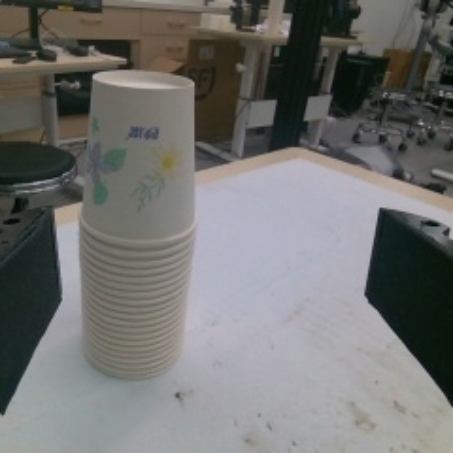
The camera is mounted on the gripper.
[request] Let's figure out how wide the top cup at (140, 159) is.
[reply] Approx. 5.6 centimeters.
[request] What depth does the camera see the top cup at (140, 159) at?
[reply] Approx. 20.4 centimeters.
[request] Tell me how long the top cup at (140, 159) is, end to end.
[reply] Approx. 9.2 centimeters.
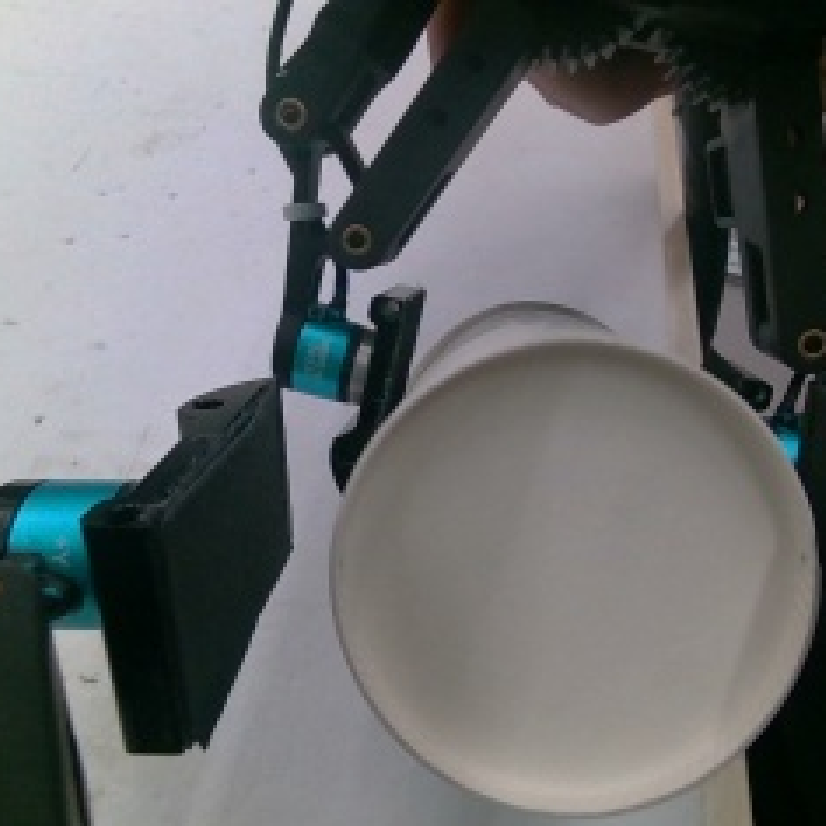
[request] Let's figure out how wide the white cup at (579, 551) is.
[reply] Approx. 4.8 centimeters.
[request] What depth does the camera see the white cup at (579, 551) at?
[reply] Approx. 9.2 centimeters.
